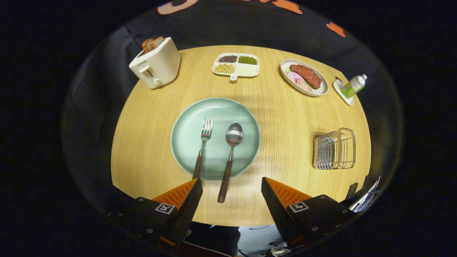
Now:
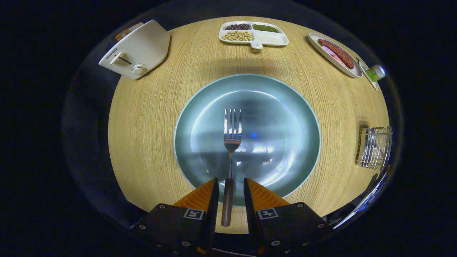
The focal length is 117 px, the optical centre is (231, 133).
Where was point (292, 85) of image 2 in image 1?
[251, 105]
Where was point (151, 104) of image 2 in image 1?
[160, 108]
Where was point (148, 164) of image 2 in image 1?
[147, 148]
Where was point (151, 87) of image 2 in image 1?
[162, 98]
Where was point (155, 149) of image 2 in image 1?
[156, 137]
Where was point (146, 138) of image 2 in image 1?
[151, 130]
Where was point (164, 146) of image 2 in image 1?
[164, 136]
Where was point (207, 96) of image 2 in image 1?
[196, 108]
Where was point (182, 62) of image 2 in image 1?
[186, 84]
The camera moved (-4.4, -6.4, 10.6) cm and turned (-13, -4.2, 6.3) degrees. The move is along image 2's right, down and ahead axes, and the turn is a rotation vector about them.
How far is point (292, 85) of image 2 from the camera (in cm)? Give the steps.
In image 1: (251, 105)
Lens distortion: too large to triangulate
Estimated depth ≈ 16.5 cm
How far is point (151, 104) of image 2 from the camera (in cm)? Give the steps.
In image 1: (160, 108)
Lens distortion: too large to triangulate
Estimated depth ≈ 19.4 cm
